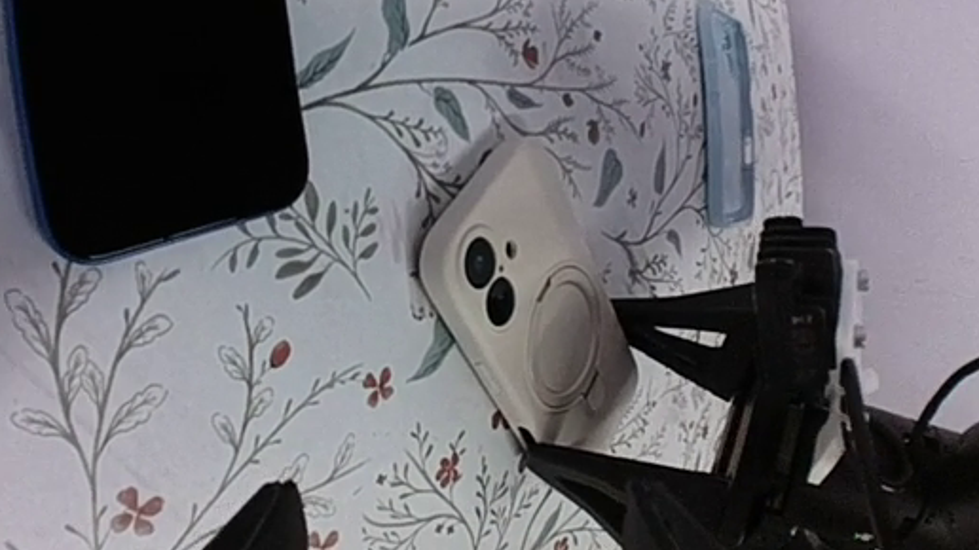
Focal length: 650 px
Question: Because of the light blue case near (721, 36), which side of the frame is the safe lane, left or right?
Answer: Left.

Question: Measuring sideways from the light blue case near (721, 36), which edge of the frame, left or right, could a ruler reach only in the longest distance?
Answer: Left.

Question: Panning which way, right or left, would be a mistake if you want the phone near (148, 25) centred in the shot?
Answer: Right.

